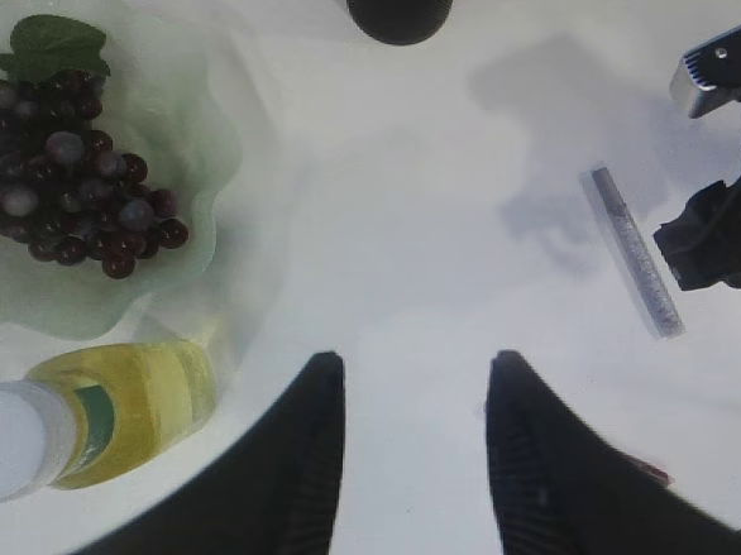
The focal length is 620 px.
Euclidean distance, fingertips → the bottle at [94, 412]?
18.7 cm from the fingertips.
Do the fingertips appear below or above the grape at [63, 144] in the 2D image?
The fingertips appear below the grape at [63, 144] in the 2D image.
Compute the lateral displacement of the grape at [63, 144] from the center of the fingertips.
Maybe 19.3 cm to the left.
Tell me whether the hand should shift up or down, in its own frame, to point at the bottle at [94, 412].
It's down in the gripper's frame.
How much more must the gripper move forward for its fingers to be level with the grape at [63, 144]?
Around 24.0 cm to go.
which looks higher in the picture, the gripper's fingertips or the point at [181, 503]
The gripper's fingertips are higher in the picture.
